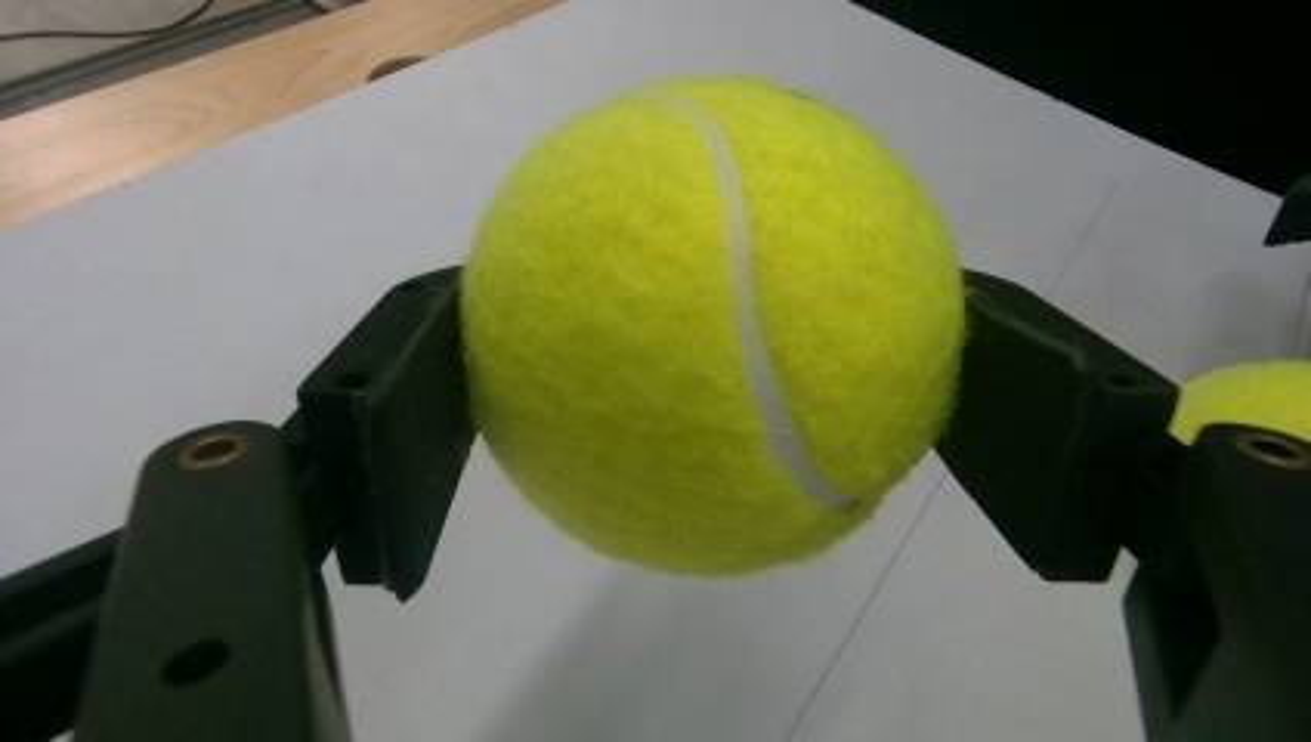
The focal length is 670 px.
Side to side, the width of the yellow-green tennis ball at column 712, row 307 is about 5.1 cm.
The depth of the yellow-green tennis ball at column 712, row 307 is 5.8 cm.
